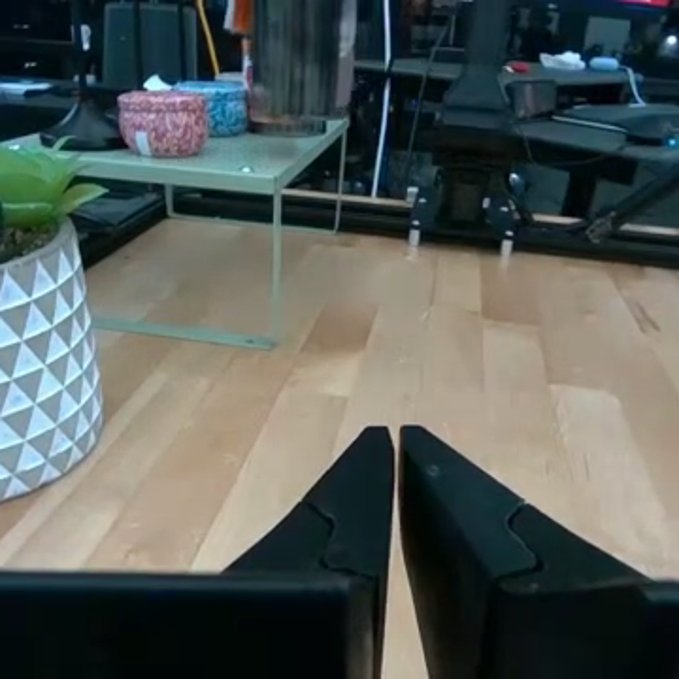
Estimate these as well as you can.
Need to know how long the pink speckled round candle @ [163, 115] is before moving on. In cm, please.
=> 6.1 cm.
Looking at the picture, what's the actual width of the pink speckled round candle @ [163, 115] in cm?
=> 4.2 cm.
What's the z-distance of the pink speckled round candle @ [163, 115] from the camera in cm?
=> 41.5 cm.
The green succulent @ [23, 178] and the pink speckled round candle @ [163, 115]: distance in cm?
=> 16.4 cm.
depth from camera for the green succulent @ [23, 178]
In cm, please.
=> 27.4 cm.
